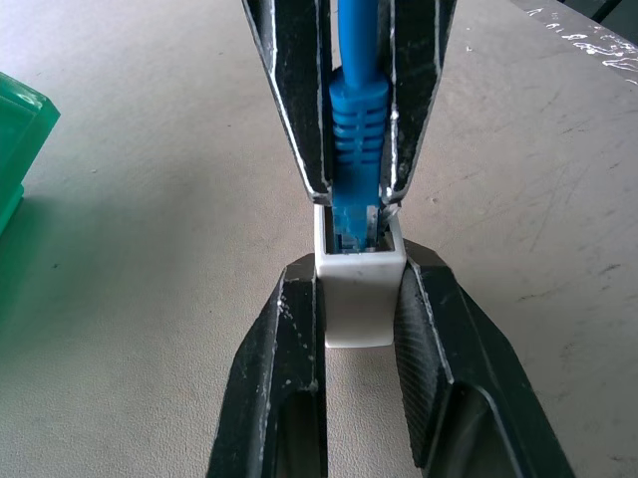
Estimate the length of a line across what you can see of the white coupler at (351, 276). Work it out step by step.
Physical size ≈ 1.7 cm
Opposite edges: (317, 276), (401, 276)
Size in pixels = 401 - 317 = 84 px
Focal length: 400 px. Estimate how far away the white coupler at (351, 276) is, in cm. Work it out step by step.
Distance = focal length × physical size / size in pixels = 400 × 1.7 / 84 = 8.1 cm
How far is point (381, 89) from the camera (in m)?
0.06
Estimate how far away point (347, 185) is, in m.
0.07
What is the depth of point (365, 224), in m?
0.08
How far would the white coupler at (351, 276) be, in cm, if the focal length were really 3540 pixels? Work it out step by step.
Distance = focal length × physical size / size in pixels = 3540 × 1.7 / 84 = 71.6 cm
